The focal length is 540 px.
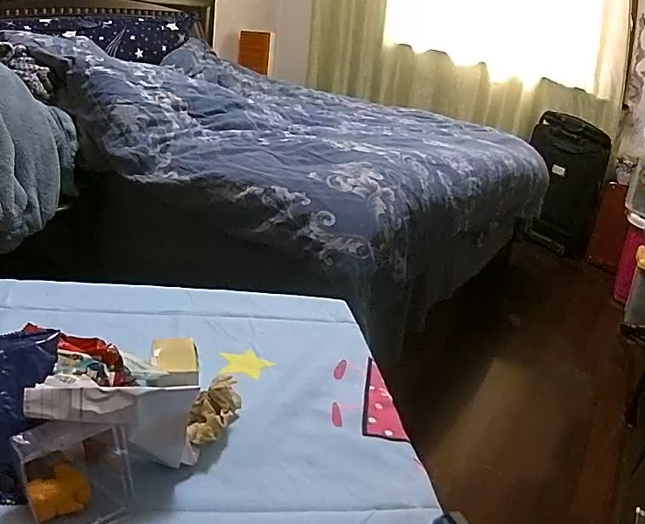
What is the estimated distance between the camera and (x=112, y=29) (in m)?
2.21

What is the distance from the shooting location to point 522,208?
1798mm

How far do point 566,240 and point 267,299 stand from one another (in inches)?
101.82

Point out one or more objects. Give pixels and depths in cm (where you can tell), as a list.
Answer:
- beige crumpled wad [214, 417]: 35.5 cm
- bed [295, 171]: 89.7 cm
- clear plastic box [75, 475]

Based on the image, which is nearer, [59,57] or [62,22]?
[59,57]

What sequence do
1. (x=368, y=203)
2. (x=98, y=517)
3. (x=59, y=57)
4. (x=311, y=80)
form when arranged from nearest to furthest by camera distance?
(x=98, y=517)
(x=368, y=203)
(x=59, y=57)
(x=311, y=80)

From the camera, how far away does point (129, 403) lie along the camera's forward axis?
0.937 ft

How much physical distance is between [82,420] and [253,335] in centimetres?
24.8

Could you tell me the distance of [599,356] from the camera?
176.8cm

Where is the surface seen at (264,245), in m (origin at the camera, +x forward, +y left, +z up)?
(0.839, 0.089, 0.026)

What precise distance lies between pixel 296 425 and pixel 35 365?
20.1cm

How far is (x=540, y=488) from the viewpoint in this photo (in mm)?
1080

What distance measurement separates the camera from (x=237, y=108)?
1274mm

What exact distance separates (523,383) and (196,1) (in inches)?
106.41

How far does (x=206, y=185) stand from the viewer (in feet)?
2.92

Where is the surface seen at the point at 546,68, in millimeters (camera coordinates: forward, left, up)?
(2875, -1359, 1181)

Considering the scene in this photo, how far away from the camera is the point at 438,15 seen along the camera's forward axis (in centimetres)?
312.7

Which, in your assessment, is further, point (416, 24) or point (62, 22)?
point (416, 24)
